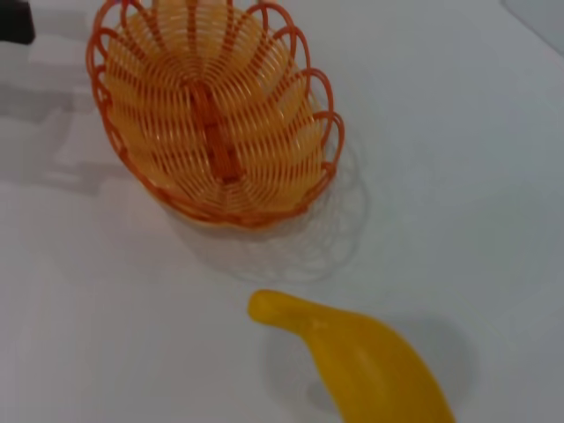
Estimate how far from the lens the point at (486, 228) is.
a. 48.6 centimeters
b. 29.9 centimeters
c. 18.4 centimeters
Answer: b.
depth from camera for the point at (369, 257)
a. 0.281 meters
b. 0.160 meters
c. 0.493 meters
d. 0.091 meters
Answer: a.
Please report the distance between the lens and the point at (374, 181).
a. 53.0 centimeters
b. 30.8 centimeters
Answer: b.
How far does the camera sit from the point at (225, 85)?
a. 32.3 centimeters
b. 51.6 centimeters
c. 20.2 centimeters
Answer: a.
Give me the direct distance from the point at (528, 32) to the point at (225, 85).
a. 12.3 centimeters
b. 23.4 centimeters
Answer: b.
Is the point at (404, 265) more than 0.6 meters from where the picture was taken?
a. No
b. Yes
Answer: a.
